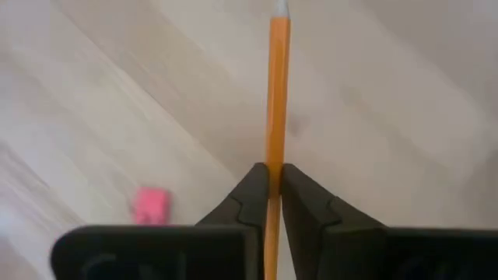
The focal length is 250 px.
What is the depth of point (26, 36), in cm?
17.8
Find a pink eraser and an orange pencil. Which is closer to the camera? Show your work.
Pink eraser: at (152, 197), depth ≈ 16.6 cm
Orange pencil: at (281, 19), depth ≈ 9.1 cm
Depths: 9.1 < 16.6
Closer: orange pencil
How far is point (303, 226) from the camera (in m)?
0.08
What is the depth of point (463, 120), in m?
0.16
